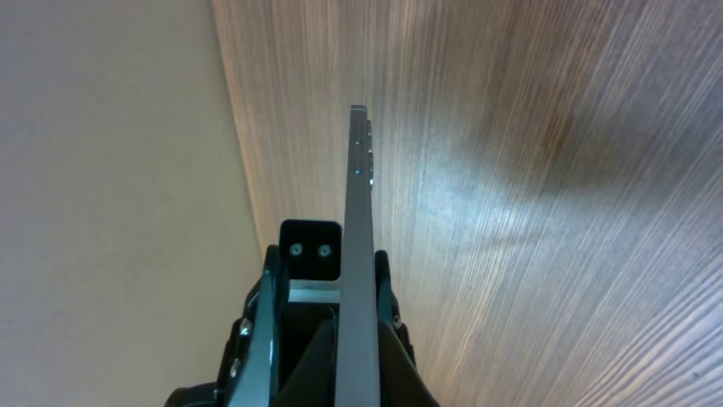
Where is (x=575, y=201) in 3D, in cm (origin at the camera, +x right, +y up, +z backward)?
(17.6, 0.0, -29.4)

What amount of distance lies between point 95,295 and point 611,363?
56.6cm

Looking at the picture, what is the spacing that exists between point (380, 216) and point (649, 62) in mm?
283

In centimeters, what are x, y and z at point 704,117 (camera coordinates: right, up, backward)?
(21.3, 5.2, -22.3)

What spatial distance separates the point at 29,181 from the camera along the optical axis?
338 mm

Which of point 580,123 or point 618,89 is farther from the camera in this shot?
point 580,123

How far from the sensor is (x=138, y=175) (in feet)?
1.39

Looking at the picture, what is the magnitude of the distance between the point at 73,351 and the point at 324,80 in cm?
43.5

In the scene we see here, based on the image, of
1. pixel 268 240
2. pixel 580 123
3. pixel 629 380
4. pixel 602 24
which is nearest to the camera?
pixel 602 24

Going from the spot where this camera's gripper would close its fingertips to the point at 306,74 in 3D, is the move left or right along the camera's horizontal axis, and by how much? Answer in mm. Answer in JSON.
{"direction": "left", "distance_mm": 55}

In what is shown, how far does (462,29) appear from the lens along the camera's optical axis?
0.28 meters

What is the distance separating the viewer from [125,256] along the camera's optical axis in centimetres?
44.7

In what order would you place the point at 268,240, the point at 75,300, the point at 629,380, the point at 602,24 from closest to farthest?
the point at 602,24
the point at 629,380
the point at 75,300
the point at 268,240

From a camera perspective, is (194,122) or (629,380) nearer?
(629,380)

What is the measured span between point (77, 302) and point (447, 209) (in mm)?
429

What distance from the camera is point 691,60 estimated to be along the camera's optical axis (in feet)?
0.70

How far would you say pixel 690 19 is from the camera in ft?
0.68

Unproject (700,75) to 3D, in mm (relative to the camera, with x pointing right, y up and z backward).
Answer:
(203, 75, -215)

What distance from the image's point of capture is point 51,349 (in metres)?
0.41

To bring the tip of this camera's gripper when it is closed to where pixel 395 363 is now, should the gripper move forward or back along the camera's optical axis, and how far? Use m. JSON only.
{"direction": "back", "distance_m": 0.026}

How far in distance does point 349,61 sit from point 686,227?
302mm

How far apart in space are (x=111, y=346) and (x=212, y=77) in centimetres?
37.4

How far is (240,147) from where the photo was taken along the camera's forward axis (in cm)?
53.8

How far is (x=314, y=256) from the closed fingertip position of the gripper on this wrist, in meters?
0.15

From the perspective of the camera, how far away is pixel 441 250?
40.7 cm

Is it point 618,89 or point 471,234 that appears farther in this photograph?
point 471,234

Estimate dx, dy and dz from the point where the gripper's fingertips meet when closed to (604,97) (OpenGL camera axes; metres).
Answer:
(0.169, 0.106, -0.153)
